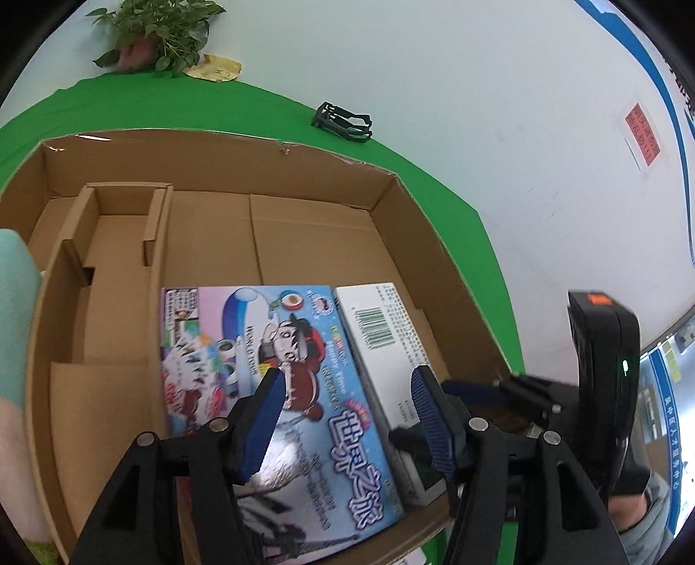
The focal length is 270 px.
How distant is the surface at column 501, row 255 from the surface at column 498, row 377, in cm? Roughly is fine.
The segment joining the surface at column 498, row 377 and the surface at column 501, row 255 has a length of 81 cm.
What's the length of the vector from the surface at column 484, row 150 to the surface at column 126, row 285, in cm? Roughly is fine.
The real-world distance between the surface at column 484, row 150 and the surface at column 126, row 285 is approximately 85 cm.
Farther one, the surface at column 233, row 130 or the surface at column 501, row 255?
Between the surface at column 233, row 130 and the surface at column 501, row 255, the object deeper in the scene is the surface at column 501, row 255.
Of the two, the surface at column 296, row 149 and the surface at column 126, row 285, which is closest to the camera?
In the comparison between the surface at column 296, row 149 and the surface at column 126, row 285, the closer to the camera is the surface at column 126, row 285.
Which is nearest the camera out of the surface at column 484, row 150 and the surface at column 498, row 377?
Comparing the surface at column 484, row 150 and the surface at column 498, row 377, the smaller distance from the camera belongs to the surface at column 498, row 377.
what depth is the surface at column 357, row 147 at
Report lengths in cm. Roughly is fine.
The range from the camera to the surface at column 357, row 147 is 56 cm.
